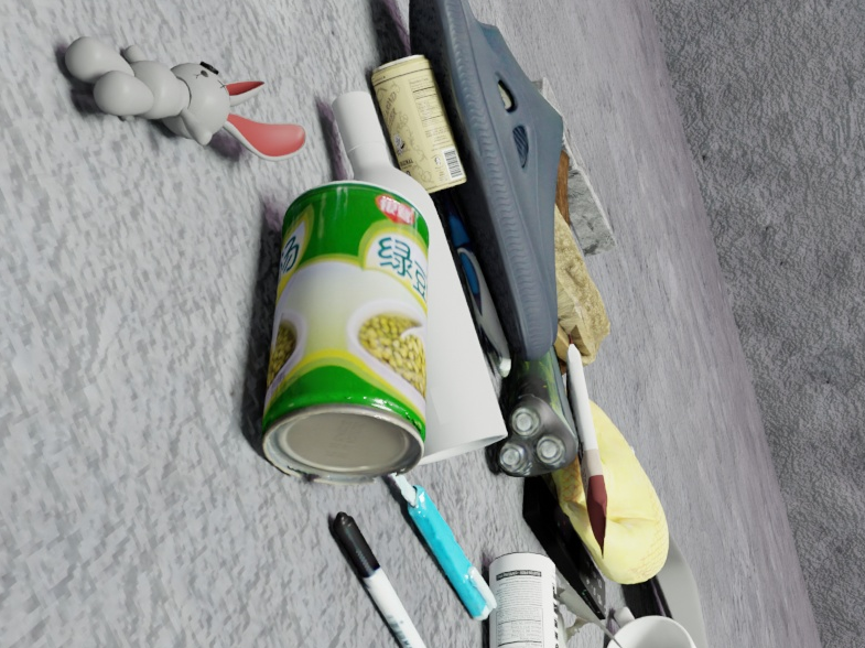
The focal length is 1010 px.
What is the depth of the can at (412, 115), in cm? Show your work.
Edges: (396, 60), (439, 191)
True span ~ 8.5 cm
Apparent span = sqrt((439 - 396)**2 + (191 - 60)**2) = 138 px
Depth = focal length * true span / apparent span = 1010 * 8.5 / 138 = 62.2 cm
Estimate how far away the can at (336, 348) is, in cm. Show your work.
Edges: (347, 181), (344, 481)
True span ~ 13.1 cm
Apparent span = sqrt((347 - 344)**2 + (481 - 181)**2) = 300 px
Depth = focal length * true span / apparent span = 1010 * 13.1 / 300 = 44.1 cm
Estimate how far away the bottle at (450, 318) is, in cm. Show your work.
Edges: (368, 92), (457, 455)
True span ~ 19.4 cm
Apparent span = sqrt((457 - 368)**2 + (455 - 92)**2) = 374 px
Depth = focal length * true span / apparent span = 1010 * 19.4 / 374 = 52.4 cm
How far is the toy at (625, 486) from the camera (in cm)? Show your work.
Edges: (590, 407), (669, 549)
True span ~ 12.7 cm
Apparent span = sqrt((669 - 590)**2 + (549 - 407)**2) = 162 px
Depth = focal length * true span / apparent span = 1010 * 12.7 / 162 = 79.2 cm
